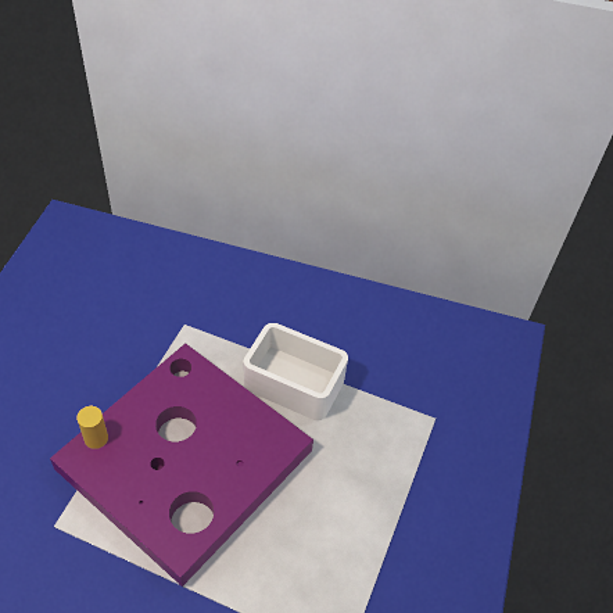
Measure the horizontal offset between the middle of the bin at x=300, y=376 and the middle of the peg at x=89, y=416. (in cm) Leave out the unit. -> 24.7
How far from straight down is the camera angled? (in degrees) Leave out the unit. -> 39
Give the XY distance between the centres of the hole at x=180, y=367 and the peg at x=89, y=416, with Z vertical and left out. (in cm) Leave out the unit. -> 13.2
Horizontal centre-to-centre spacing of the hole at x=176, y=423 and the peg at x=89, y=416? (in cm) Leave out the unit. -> 9.1
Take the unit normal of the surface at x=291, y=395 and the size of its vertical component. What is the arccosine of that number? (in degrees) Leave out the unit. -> 89
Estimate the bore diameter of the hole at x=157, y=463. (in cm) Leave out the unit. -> 1.6
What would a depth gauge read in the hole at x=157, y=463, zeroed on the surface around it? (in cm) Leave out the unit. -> 1.9
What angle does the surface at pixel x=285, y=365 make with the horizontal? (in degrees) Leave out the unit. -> 0
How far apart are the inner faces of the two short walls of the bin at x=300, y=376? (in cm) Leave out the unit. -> 9.7
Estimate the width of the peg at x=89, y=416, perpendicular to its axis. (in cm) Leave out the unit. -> 2.7
